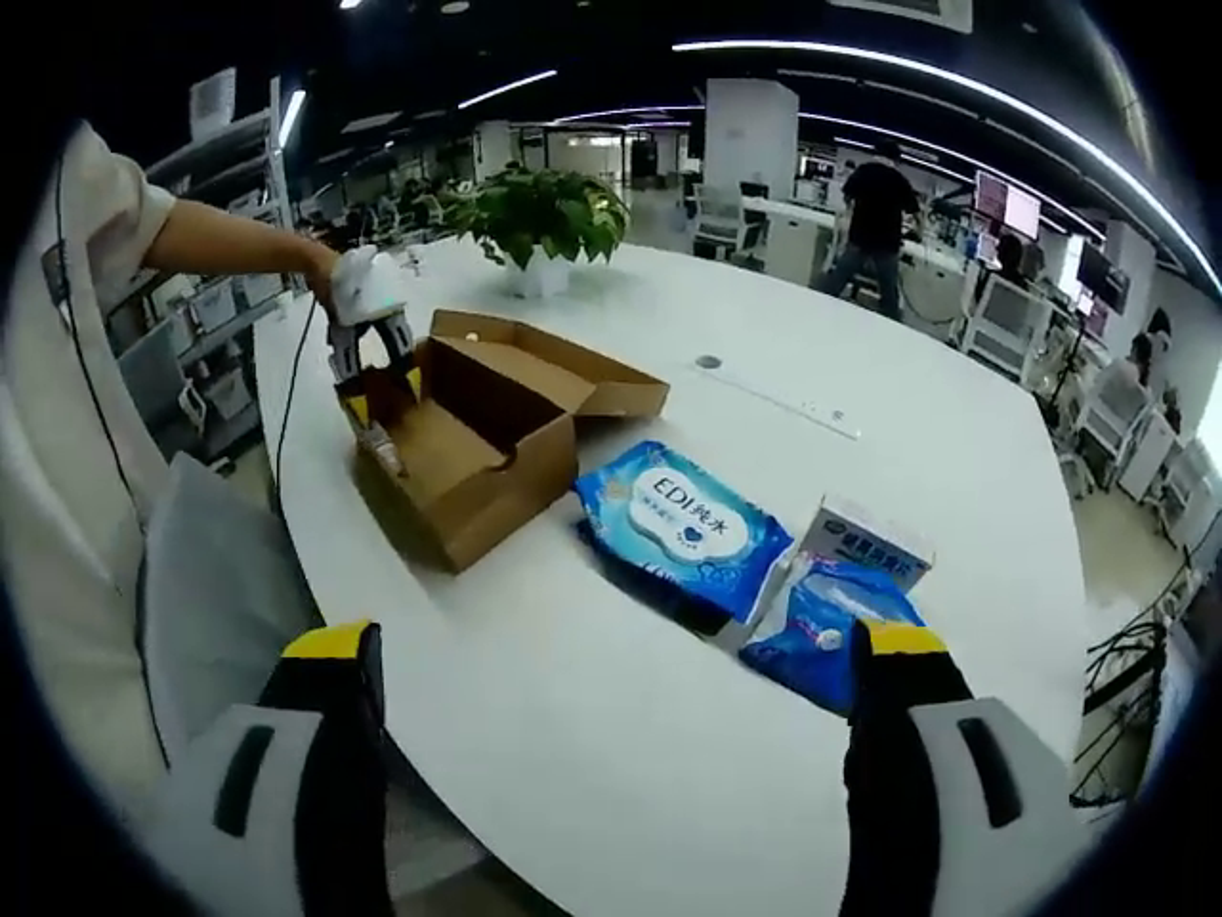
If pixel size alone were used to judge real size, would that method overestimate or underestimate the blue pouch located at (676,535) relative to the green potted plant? overestimate
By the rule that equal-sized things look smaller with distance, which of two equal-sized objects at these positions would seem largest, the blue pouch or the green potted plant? the blue pouch
